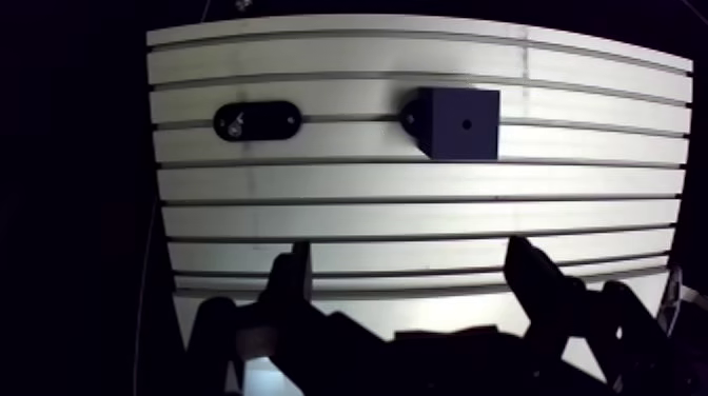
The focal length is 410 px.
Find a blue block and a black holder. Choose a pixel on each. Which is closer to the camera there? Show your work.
Blue block: at (463, 137), depth ≈ 40.1 cm
Black holder: at (270, 119), depth ≈ 45.3 cm
Compare the depths: 40.1 < 45.3
Closer: blue block
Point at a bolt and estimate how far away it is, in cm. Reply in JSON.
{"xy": [234, 127], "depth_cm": 42.0}
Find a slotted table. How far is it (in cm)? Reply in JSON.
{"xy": [421, 216], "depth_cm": 50.0}
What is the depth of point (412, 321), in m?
0.531
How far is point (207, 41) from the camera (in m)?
0.445
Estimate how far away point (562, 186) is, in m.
0.488
